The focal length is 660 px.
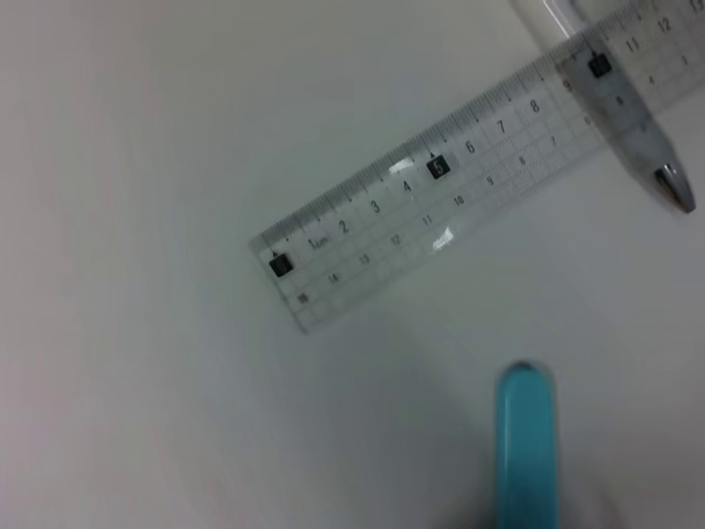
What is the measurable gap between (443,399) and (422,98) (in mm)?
83

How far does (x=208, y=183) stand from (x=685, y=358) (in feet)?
0.466

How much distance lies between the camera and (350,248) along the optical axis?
180mm

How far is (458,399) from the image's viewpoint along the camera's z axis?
185 millimetres

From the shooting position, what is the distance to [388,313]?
18.2 centimetres

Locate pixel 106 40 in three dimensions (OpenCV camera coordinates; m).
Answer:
(-0.065, -0.058, 0.173)

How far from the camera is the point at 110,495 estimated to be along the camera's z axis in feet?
0.576

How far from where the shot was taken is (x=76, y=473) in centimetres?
17.4

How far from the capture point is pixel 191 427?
177 millimetres

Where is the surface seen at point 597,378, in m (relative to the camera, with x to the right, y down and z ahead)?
(0.067, 0.032, 0.189)

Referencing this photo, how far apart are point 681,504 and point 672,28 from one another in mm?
132

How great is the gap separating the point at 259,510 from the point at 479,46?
0.456 ft

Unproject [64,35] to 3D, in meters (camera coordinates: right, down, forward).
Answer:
(-0.075, -0.059, 0.172)

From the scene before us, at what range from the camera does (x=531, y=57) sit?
0.605ft

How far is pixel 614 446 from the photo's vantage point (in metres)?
0.190

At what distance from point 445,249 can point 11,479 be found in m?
0.128

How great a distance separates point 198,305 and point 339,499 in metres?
0.065

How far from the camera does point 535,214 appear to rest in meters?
0.187
